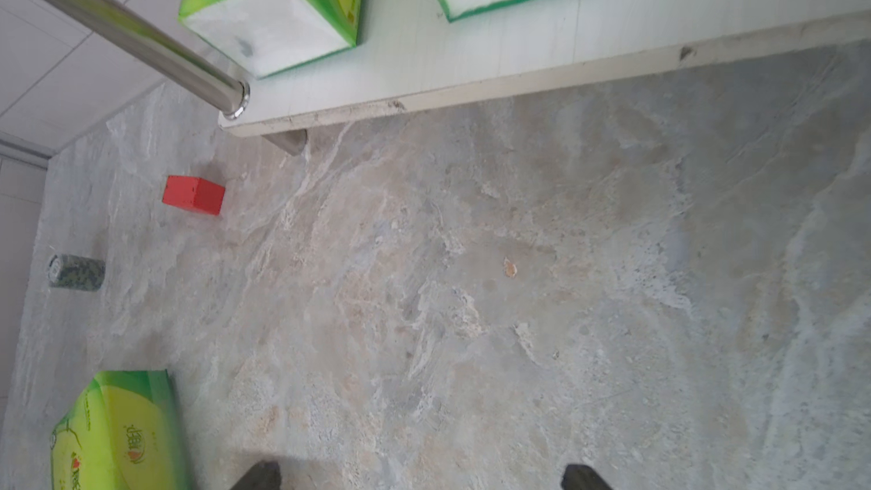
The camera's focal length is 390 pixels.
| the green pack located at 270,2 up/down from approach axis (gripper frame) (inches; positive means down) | -4 |
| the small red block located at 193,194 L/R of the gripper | left |
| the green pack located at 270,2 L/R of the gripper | left |
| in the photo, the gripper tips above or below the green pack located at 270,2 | below |
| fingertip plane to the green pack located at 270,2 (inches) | 7 |
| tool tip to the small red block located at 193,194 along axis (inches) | 12 |
